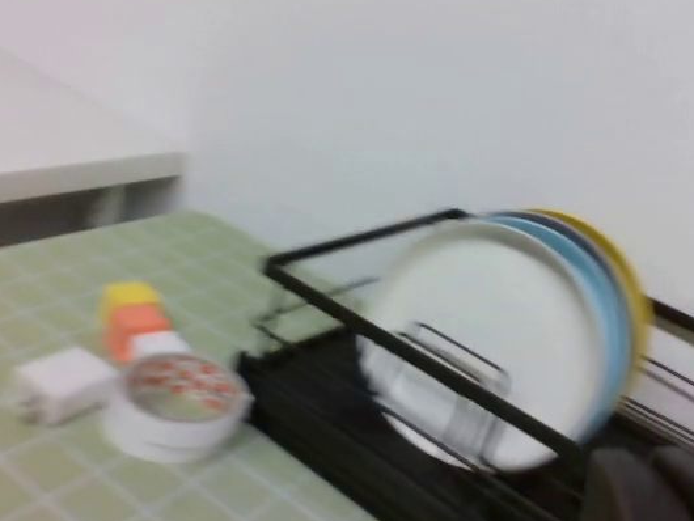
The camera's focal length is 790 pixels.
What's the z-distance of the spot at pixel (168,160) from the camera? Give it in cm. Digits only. 99.0
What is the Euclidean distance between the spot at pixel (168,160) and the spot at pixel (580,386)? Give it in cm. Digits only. 61.1
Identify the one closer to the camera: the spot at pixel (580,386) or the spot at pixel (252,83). spot at pixel (580,386)
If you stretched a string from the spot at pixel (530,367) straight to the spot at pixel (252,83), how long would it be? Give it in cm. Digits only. 48.9
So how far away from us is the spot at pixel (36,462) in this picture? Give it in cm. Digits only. 50.8
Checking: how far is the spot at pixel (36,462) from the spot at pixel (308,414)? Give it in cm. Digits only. 18.6
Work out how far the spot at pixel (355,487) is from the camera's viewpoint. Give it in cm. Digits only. 54.8
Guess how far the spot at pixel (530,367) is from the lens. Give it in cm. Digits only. 59.3
